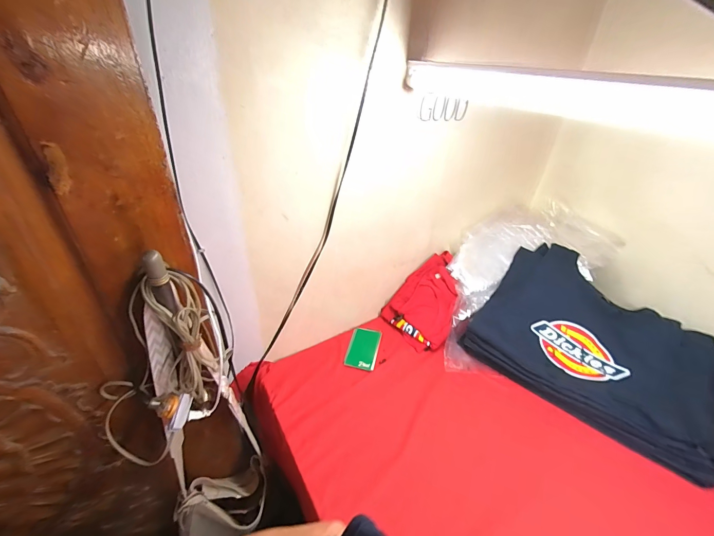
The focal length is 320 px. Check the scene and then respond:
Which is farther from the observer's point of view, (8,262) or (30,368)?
(30,368)

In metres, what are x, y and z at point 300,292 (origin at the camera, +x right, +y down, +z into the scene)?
(-0.141, 0.062, 0.801)

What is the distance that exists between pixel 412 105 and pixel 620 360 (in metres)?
0.812

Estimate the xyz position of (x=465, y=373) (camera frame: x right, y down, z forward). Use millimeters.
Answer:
(290, 281, 857)

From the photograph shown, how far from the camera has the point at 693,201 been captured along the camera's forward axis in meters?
0.793

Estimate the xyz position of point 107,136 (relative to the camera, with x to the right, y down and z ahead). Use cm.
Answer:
(-31.4, -16.6, 40.3)

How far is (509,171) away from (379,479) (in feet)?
3.053

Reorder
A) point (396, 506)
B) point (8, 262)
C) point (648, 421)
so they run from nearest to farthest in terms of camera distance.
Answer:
1. point (8, 262)
2. point (396, 506)
3. point (648, 421)

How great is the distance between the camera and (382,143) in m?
0.723

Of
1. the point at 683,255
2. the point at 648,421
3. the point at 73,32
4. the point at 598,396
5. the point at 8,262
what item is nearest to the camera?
the point at 73,32

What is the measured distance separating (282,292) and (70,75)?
527 millimetres

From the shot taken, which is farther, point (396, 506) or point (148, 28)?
point (396, 506)

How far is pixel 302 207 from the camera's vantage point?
28.10 inches

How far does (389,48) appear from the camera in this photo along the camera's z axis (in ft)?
2.003

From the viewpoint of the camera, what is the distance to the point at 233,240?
0.666 meters

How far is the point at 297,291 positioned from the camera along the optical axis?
797 millimetres

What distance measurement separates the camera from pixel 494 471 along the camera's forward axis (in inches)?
25.54

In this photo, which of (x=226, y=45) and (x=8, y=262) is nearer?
(x=8, y=262)

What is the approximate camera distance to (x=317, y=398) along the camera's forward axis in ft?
2.594

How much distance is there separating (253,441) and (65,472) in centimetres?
34.4

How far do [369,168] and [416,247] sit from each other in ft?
1.054

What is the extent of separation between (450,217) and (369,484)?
2.385ft

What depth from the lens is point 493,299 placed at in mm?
920
